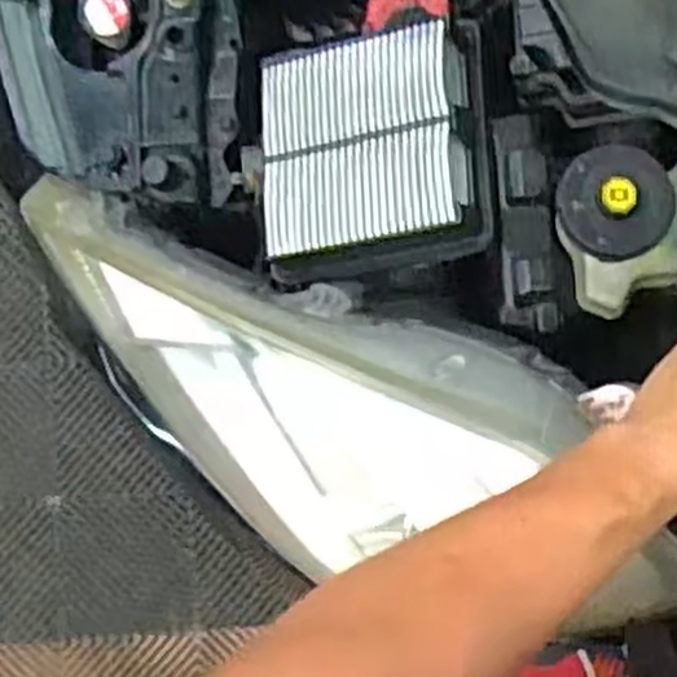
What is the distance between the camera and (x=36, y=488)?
1525mm

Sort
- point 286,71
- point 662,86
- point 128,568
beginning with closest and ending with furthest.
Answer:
1. point 662,86
2. point 286,71
3. point 128,568

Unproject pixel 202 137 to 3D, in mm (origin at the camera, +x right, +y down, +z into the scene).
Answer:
(-103, -156, 798)

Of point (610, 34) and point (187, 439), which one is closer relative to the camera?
point (610, 34)

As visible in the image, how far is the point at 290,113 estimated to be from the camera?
0.72 m

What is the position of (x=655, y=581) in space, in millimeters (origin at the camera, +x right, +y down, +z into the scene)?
(178, 137, 531)

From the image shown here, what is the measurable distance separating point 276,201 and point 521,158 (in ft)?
0.57

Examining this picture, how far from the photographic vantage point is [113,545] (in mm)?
1504

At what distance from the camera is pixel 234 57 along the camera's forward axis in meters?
0.81

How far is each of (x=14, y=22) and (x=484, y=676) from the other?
71.7cm

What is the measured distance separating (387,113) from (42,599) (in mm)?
1101

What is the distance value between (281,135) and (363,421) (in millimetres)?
239

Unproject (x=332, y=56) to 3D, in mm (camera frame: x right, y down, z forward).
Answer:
(-2, -196, 702)

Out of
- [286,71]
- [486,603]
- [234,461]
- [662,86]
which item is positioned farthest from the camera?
[234,461]

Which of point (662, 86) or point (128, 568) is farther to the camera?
point (128, 568)

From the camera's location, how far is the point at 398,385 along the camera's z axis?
62.2 centimetres

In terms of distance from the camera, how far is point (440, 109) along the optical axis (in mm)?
664

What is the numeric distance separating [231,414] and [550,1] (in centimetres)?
40.4

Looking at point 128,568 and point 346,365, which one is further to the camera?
point 128,568

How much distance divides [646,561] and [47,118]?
2.042 feet

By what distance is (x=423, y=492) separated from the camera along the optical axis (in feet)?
2.65

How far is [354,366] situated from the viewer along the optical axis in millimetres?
642

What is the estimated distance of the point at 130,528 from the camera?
4.921ft
